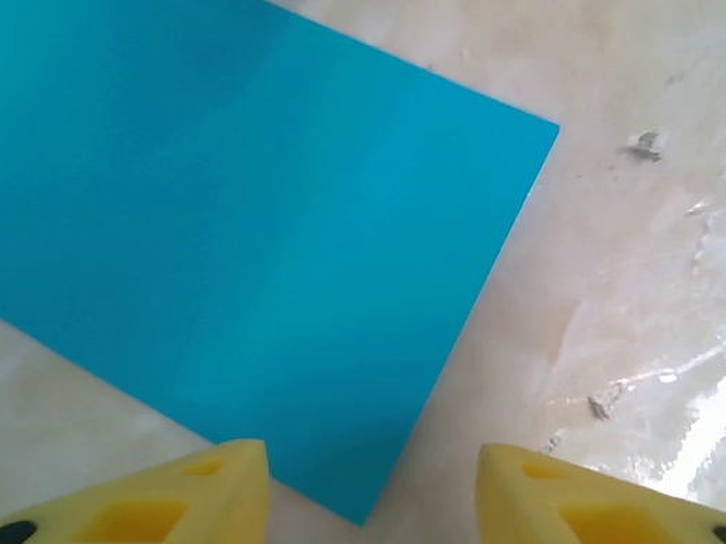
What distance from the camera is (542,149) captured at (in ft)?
0.401

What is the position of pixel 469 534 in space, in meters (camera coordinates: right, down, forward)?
(0.022, 0.055, 0.117)

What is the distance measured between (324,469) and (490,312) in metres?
0.050

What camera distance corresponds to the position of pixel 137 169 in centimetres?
13.2

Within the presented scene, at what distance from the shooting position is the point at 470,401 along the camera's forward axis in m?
0.119

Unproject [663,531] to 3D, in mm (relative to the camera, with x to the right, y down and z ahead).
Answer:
(35, 30, 64)

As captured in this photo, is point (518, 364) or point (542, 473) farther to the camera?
point (518, 364)

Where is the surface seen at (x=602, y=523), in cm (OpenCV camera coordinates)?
(3.1, 3.3, 7.2)

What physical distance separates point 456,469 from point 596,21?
10.4 centimetres

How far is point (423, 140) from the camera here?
4.93 inches

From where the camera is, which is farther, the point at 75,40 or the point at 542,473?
the point at 75,40

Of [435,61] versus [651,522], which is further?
[435,61]

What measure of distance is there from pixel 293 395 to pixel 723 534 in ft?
0.272

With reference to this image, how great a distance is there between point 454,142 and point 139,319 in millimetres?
82

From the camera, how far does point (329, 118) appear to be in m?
0.128

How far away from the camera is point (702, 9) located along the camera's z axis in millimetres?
122

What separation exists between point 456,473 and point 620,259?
2.27 inches

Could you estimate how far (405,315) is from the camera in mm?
122

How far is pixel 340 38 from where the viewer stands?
129 millimetres

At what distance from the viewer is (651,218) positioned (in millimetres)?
119
